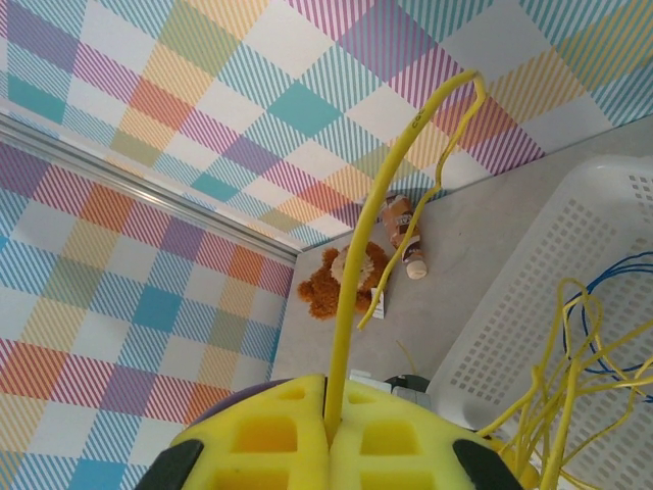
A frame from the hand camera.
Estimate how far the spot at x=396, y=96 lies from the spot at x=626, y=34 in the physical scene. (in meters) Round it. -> 0.26 m or so.
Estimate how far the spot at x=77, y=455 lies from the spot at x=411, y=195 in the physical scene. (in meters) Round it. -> 0.79 m or so.
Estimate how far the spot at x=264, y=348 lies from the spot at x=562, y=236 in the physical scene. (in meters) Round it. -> 0.76 m or so.
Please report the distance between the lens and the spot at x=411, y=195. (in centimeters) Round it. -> Somewhere near 76 cm.
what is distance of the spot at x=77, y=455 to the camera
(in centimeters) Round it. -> Depth: 74 cm.
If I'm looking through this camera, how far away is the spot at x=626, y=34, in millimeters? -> The depth is 416 mm.
